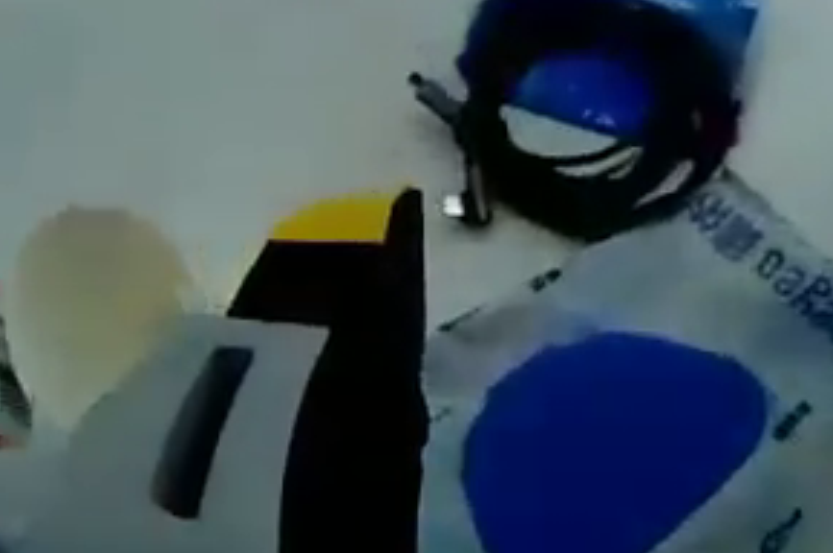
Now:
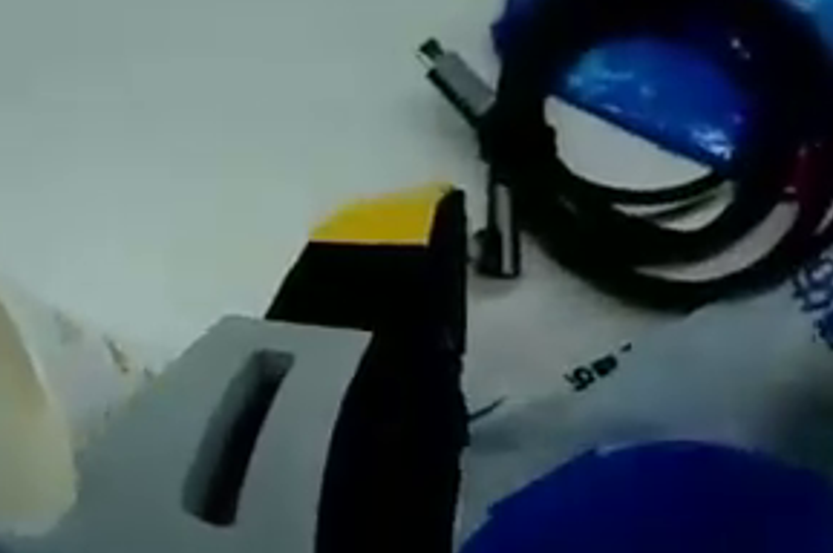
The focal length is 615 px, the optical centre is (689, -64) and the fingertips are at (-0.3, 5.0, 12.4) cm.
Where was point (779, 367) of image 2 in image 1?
[687, 273]
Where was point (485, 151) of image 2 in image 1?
[459, 142]
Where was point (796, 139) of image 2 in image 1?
[691, 110]
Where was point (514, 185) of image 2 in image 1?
[482, 163]
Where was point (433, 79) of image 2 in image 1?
[420, 99]
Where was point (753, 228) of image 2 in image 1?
[661, 177]
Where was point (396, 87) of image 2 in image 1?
[389, 108]
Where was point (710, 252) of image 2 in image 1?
[628, 196]
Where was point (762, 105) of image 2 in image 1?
[660, 89]
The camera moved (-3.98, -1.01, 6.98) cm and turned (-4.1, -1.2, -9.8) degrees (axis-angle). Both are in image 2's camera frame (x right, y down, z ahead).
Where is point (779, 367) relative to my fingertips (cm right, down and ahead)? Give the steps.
In image 1: (687, 273)
Lens distortion: too large to triangulate
Estimated depth ≈ 13.2 cm
Right of the camera ≈ 2.4 cm
Down from the camera ≈ 11.4 cm
Offset = (right, down, depth) − fingertips = (2.4, 11.4, 13.2) − (-0.3, 5.0, 12.4) = (2.7, 6.4, 0.8) cm
Would closing now pinch that exact spot? no
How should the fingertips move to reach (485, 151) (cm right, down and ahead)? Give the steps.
In image 1: (459, 142)
Lens distortion: significant, but it mostly cancels in the depth
With the camera's turn undone = (459, 142) rotated by (4.1, 1.2, 9.8) degrees = (451, 53)
Parallax in y = 53 − 151 = -98 px
Pixels from centre = 53 − (-64) = 117 px
Depth = (focal length × move down − pixels from centre × move ahead) ÷ parallax = (615 × (-1.01) − 117 × 6.98) ÷ (-98) = (-621.15 − 816.66) ÷ (-98) = -1437.81 ÷ (-98) = 14.7 cm
Right of the camera ≈ -5.3 cm
Down from the camera ≈ 5.6 cm
Offset = (right, down, depth) − fingertips = (-5.3, 5.6, 14.7) − (-0.3, 5.0, 12.4) = (-5.0, 0.6, 2.3) cm
Would closing now pinch that exact spot? no
